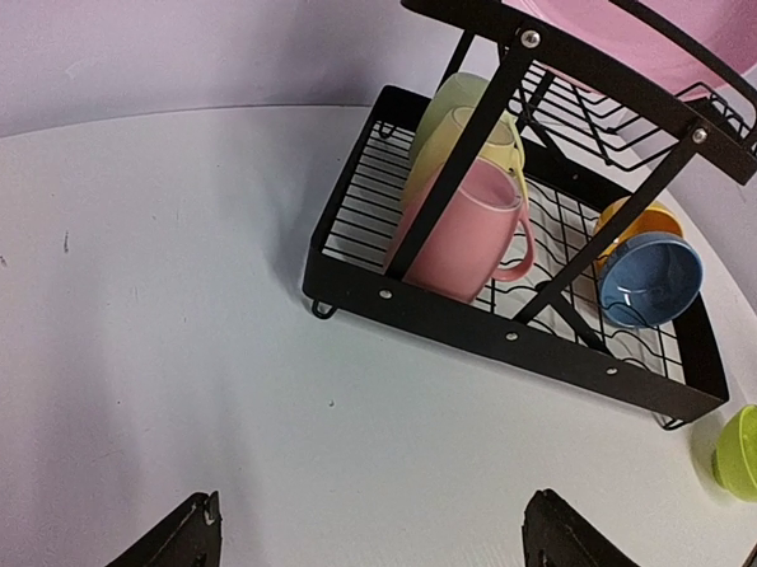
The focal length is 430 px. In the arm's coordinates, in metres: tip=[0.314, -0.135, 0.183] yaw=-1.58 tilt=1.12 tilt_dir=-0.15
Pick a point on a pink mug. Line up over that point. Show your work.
Pink mug: at (466, 247)
Going straight down, the gripper lands at: (291, 557)
Offset right in the picture ≈ 0.083 m
Offset up in the picture ≈ 0.181 m
Picture right, in the arm's axes = (cos(yaw), sin(yaw)) = (cos(-1.58), sin(-1.58)) = (-0.009, -1.000)
Picture up, in the arm's axes = (-sin(yaw), cos(yaw)) = (1.000, -0.009)
Move = offset right × picture right + offset up × picture up = 0.083 × (-0.009, -1.000) + 0.181 × (1.000, -0.009) = (0.180, -0.085) m
Target = tip + move = (0.314, -0.135) + (0.180, -0.085) = (0.494, -0.220) m
Distance to move = √(0.180² + (-0.085)²) = 0.199 m
Lined up to begin with (within 0.02 m)? 0.199 ≥ 0.02, so no
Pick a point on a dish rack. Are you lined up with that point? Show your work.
Dish rack: at (630, 368)
Going straight down, the gripper lands at: (291, 557)
Offset right in the picture ≈ 0.238 m
Offset up in the picture ≈ 0.124 m
Picture right, in the arm's axes = (cos(yaw), sin(yaw)) = (cos(-1.58), sin(-1.58)) = (-0.009, -1.000)
Picture up, in the arm's axes = (-sin(yaw), cos(yaw)) = (1.000, -0.009)
Move = offset right × picture right + offset up × picture up = 0.238 × (-0.009, -1.000) + 0.124 × (1.000, -0.009) = (0.122, -0.239) m
Target = tip + move = (0.314, -0.135) + (0.122, -0.239) = (0.436, -0.374) m
Distance to move = √(0.122² + (-0.239)²) = 0.268 m
Lined up (within 0.02 m)? 0.268 ≥ 0.02, so no
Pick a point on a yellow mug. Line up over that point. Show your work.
Yellow mug: at (655, 219)
Going straight down, the gripper lands at: (291, 557)
Offset right in the picture ≈ 0.323 m
Offset up in the picture ≈ 0.288 m
Picture right, in the arm's axes = (cos(yaw), sin(yaw)) = (cos(-1.58), sin(-1.58)) = (-0.009, -1.000)
Picture up, in the arm's axes = (-sin(yaw), cos(yaw)) = (1.000, -0.009)
Move = offset right × picture right + offset up × picture up = 0.323 × (-0.009, -1.000) + 0.288 × (1.000, -0.009) = (0.285, -0.326) m
Target = tip + move = (0.314, -0.135) + (0.285, -0.326) = (0.599, -0.461) m
Distance to move = √(0.285² + (-0.326)²) = 0.433 m
Lined up to begin with (within 0.02 m)? 0.433 ≥ 0.02, so no
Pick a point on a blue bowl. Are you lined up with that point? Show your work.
Blue bowl: at (649, 282)
Going straight down, the gripper lands at: (291, 557)
Offset right in the picture ≈ 0.343 m
Offset up in the picture ≈ 0.249 m
Picture right, in the arm's axes = (cos(yaw), sin(yaw)) = (cos(-1.58), sin(-1.58)) = (-0.009, -1.000)
Picture up, in the arm's axes = (-sin(yaw), cos(yaw)) = (1.000, -0.009)
Move = offset right × picture right + offset up × picture up = 0.343 × (-0.009, -1.000) + 0.249 × (1.000, -0.009) = (0.246, -0.345) m
Target = tip + move = (0.314, -0.135) + (0.246, -0.345) = (0.560, -0.480) m
Distance to move = √(0.246² + (-0.345)²) = 0.424 m
Lined up (within 0.02 m)? 0.424 ≥ 0.02, so no
